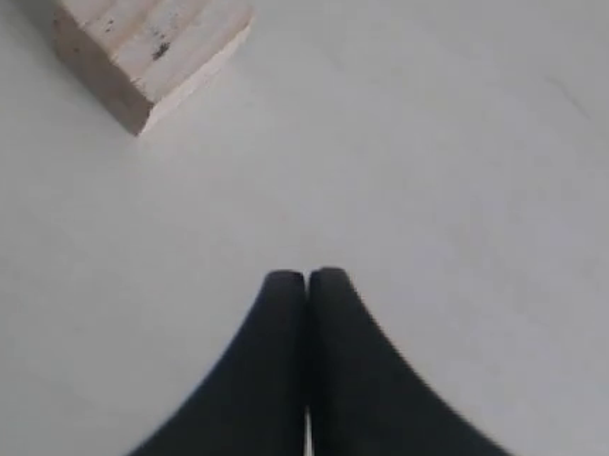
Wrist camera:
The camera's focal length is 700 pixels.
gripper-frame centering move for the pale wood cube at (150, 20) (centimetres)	4.9 to the left, 2.6 up
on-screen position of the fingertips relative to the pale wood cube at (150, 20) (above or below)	below
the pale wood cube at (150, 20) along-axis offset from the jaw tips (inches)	5.1
